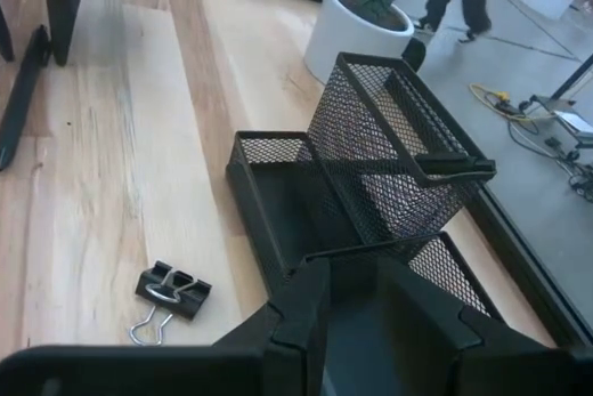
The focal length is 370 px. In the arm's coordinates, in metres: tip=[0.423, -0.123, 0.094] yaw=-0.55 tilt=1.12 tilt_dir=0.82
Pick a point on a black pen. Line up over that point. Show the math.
Black pen: pixel (35, 58)
Going straight down, the gripper lands at: (256, 376)
Offset right in the image ≈ -0.183 m
Offset up in the image ≈ 0.191 m
Image right, in the arm's axes = (cos(yaw), sin(yaw)) = (cos(-0.55), sin(-0.55)) = (0.853, -0.523)
Image up, in the arm's axes = (-sin(yaw), cos(yaw)) = (0.523, 0.853)
Move = offset right * image right + offset up * image up = -0.183 * (0.853, -0.523) + 0.191 * (0.523, 0.853) = (-0.056, 0.259) m
Goal = tip + move = (0.423, -0.123) + (-0.056, 0.259) = (0.367, 0.136) m
Length of the move = sqrt((-0.056)^2 + 0.259^2) = 0.265 m
Lined up before moving (within 0.02 m)? 0.265 >= 0.02, so no
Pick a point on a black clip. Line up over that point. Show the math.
Black clip: pixel (167, 287)
Going straight down, the gripper lands at: (256, 376)
Offset right in the image ≈ -0.054 m
Offset up in the image ≈ 0.034 m
Image right, in the arm's axes = (cos(yaw), sin(yaw)) = (cos(-0.55), sin(-0.55)) = (0.853, -0.523)
Image up, in the arm's axes = (-sin(yaw), cos(yaw)) = (0.523, 0.853)
Move = offset right * image right + offset up * image up = -0.054 * (0.853, -0.523) + 0.034 * (0.523, 0.853) = (-0.028, 0.057) m
Goal = tip + move = (0.423, -0.123) + (-0.028, 0.057) = (0.395, -0.066) m
Length of the move = sqrt((-0.028)^2 + 0.057^2) = 0.064 m
Lined up before moving (within 0.02 m)? 0.064 >= 0.02, so no
